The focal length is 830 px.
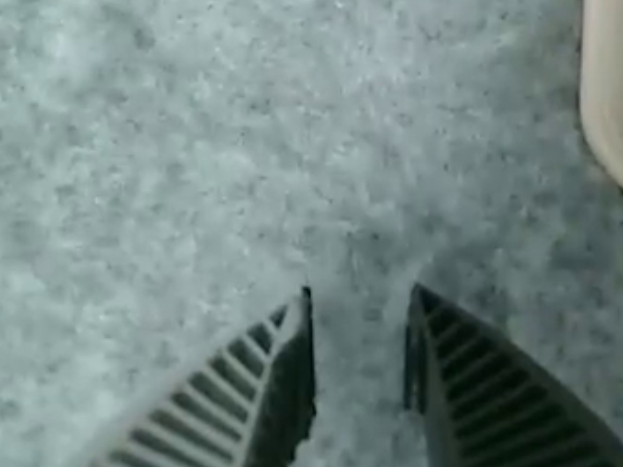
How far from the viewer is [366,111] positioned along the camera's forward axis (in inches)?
5.67

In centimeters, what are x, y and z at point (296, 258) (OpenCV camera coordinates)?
(-0.2, 0.4, 14.4)

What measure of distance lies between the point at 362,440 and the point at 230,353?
4.1 centimetres

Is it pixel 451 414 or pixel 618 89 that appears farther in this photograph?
pixel 618 89

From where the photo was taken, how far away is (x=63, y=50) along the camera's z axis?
0.150 m

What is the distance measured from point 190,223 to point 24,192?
29 millimetres

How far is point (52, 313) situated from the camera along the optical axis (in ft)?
0.486

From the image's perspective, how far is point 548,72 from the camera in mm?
142

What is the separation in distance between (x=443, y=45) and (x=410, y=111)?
0.52 inches

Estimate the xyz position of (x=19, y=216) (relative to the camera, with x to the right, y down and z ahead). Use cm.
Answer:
(-5.0, -0.3, 14.9)

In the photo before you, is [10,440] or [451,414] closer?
[451,414]

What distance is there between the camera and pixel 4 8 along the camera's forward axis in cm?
15.1

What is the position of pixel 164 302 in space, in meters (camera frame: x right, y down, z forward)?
(-0.025, 0.012, 0.147)

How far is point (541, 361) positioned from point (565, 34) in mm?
58

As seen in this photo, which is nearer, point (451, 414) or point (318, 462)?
point (451, 414)

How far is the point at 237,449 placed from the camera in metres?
0.095

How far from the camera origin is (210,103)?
0.482ft

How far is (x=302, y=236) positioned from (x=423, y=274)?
22 mm

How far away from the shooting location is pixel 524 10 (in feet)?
0.466

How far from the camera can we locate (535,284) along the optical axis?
0.461ft

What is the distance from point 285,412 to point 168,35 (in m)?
0.073
